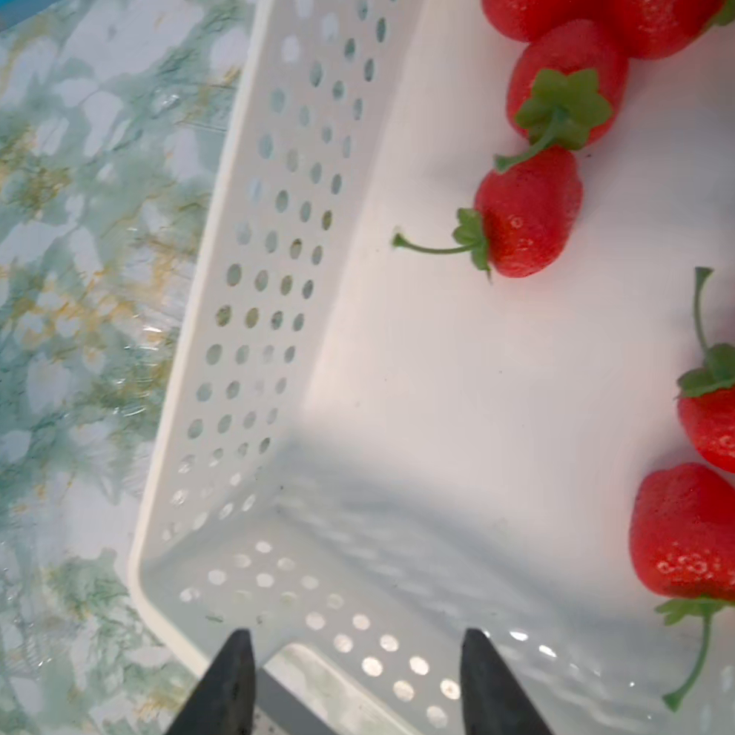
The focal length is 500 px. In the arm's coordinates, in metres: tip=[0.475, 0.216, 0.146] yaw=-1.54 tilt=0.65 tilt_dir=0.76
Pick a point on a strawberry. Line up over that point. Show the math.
Strawberry: at (703, 561)
Where the gripper would land: (482, 506)
Error right in the picture ≈ 0.070 m
Error up in the picture ≈ 0.001 m
Picture right, in the arm's axes = (cos(yaw), sin(yaw)) = (cos(-1.54), sin(-1.54)) = (0.031, -1.000)
Picture up, in the arm's axes = (-sin(yaw), cos(yaw)) = (1.000, 0.031)
Move = error right × picture right + error up × picture up = 0.070 × (0.031, -1.000) + 0.001 × (1.000, 0.031) = (0.003, -0.070) m
Goal = tip + move = (0.475, 0.216) + (0.003, -0.070) = (0.478, 0.146) m
Distance to move = √(0.003² + (-0.070)²) = 0.070 m
Lined up to begin with (within 0.02 m)? 0.070 ≥ 0.02, so no
